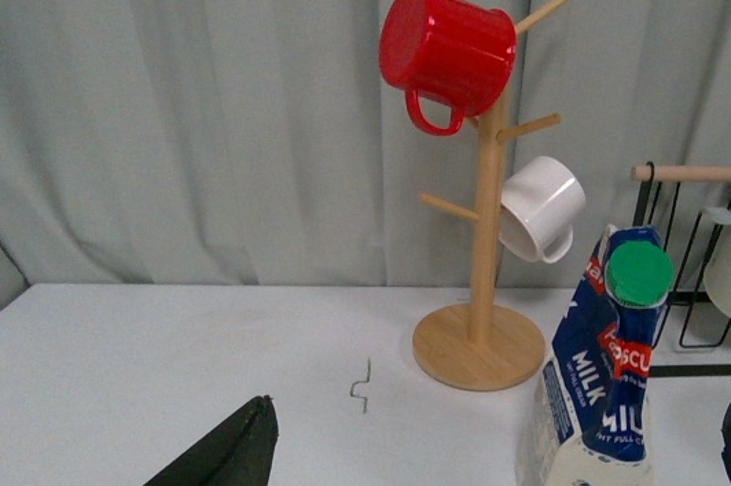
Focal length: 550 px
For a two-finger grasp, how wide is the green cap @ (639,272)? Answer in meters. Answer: Approximately 0.031 m.
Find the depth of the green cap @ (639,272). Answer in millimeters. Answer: Approximately 258 mm.
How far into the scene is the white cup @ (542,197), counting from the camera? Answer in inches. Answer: Approximately 18.0 in.
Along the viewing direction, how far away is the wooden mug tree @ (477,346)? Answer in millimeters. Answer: Approximately 514 mm.
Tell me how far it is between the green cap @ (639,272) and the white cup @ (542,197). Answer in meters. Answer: Approximately 0.210 m.
